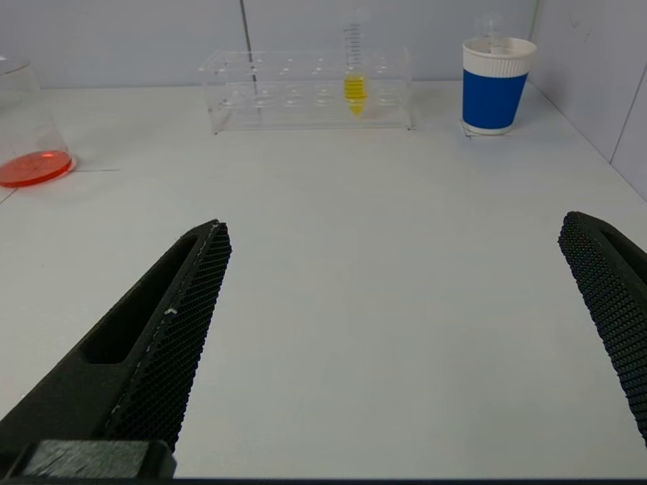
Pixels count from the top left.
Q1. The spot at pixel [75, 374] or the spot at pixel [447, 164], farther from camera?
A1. spot at pixel [447, 164]

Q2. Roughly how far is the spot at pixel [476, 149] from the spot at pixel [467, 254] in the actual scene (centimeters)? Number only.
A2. 18.5

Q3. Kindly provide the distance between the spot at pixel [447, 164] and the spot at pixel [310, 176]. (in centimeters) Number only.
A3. 14.0

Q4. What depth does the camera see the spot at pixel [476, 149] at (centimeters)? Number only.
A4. 46.5

